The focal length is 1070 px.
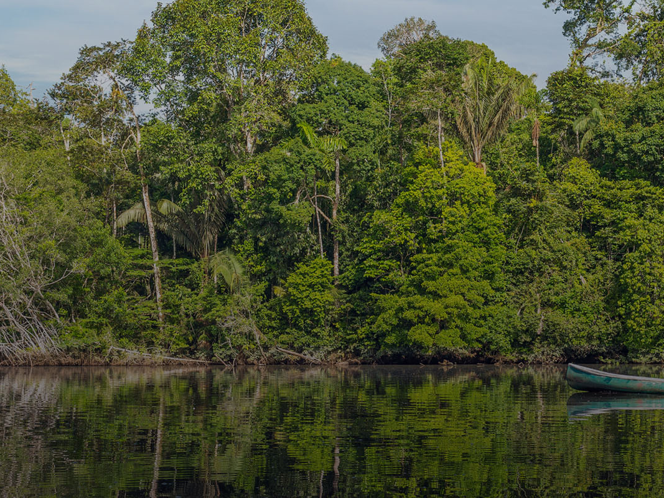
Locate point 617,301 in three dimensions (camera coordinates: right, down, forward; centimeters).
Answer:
(1131, 209, 4251)

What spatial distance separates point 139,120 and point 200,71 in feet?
14.5

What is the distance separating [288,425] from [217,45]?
30035 millimetres

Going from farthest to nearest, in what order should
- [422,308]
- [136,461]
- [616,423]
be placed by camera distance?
1. [422,308]
2. [616,423]
3. [136,461]

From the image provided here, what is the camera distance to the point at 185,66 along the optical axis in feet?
159

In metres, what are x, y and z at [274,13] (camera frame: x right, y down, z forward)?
(-2.59, -10.53, 47.87)

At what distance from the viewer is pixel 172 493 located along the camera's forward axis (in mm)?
12446

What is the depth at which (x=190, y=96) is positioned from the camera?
49.0 meters

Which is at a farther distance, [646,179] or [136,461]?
[646,179]

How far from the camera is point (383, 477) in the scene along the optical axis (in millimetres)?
13370

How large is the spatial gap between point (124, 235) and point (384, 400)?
27984mm

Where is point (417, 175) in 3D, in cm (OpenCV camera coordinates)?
(350, -300, 4395)

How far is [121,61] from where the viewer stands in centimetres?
4925

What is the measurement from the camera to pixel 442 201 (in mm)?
42829

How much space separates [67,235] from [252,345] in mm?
9141

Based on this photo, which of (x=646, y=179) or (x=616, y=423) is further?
(x=646, y=179)

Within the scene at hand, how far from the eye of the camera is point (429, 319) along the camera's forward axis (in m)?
41.6

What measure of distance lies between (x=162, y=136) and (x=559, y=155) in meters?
17.5

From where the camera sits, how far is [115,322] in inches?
1805

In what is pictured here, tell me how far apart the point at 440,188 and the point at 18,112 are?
73.1 ft

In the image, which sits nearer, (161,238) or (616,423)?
(616,423)

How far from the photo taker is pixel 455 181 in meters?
42.9

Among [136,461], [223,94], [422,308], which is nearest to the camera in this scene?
[136,461]
